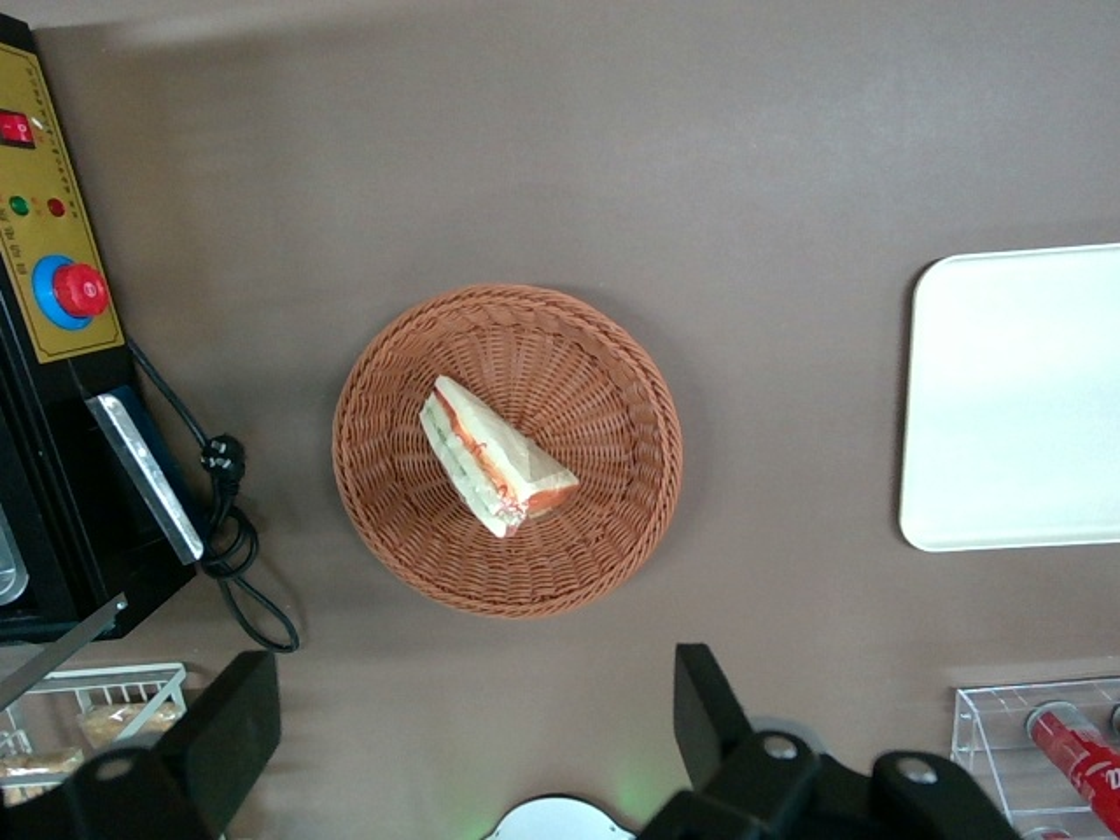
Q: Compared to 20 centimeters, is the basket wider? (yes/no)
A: Yes
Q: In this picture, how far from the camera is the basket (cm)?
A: 58.6 centimeters
